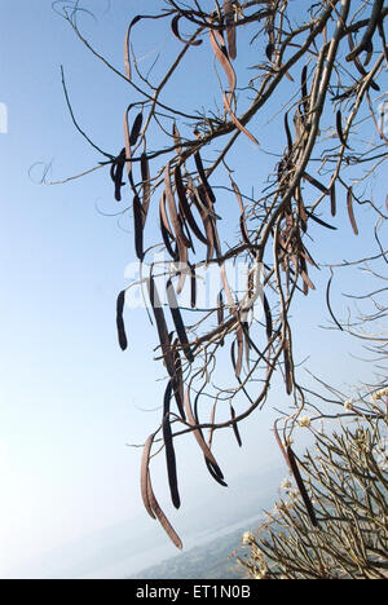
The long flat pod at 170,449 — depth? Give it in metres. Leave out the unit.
2.69

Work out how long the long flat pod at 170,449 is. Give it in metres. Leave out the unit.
0.40

